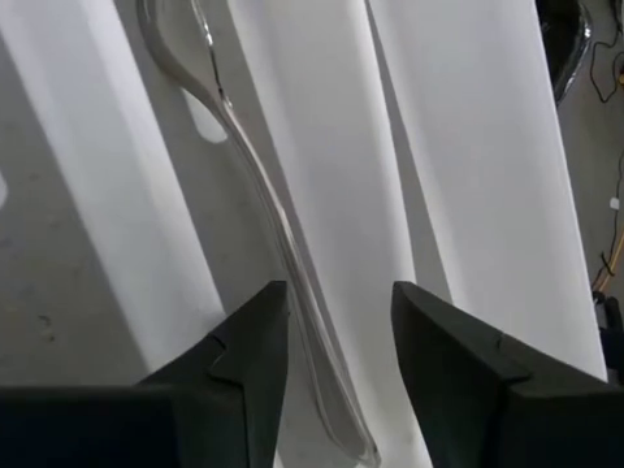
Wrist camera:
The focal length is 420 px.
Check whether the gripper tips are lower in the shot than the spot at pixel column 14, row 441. No.
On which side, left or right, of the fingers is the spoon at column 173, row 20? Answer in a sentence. The lateral correction needed for the spoon at column 173, row 20 is to the left.
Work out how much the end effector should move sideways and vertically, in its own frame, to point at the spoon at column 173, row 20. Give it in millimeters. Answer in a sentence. To center the spoon at column 173, row 20 on the tool axis, the gripper moves 42 millimeters to the left and 69 millimeters up.
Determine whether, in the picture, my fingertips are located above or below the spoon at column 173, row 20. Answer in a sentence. In the picture, the fingertips are below the spoon at column 173, row 20.
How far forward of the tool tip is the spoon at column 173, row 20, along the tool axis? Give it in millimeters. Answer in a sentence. Only counting the approach direction, the spoon at column 173, row 20 is forward of the fingertip plane by 26 millimeters.
